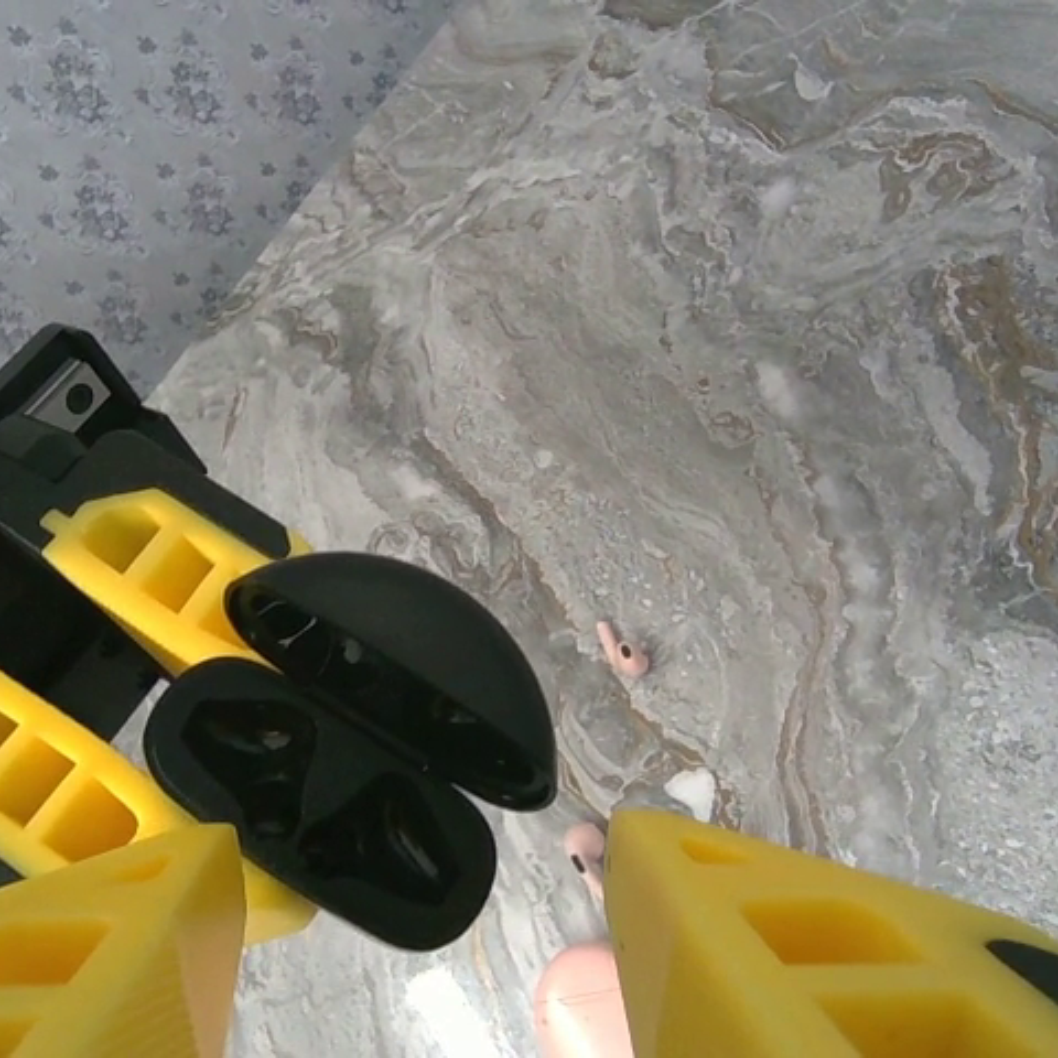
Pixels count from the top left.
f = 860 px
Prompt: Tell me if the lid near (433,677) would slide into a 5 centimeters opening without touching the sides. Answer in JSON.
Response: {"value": true}

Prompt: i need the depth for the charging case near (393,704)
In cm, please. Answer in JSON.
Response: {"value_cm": 10.6}

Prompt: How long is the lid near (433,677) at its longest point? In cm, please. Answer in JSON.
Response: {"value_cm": 4.1}

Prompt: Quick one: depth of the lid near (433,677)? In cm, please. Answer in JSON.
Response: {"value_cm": 10.1}

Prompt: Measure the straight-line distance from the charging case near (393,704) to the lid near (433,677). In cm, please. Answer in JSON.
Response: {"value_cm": 0.8}

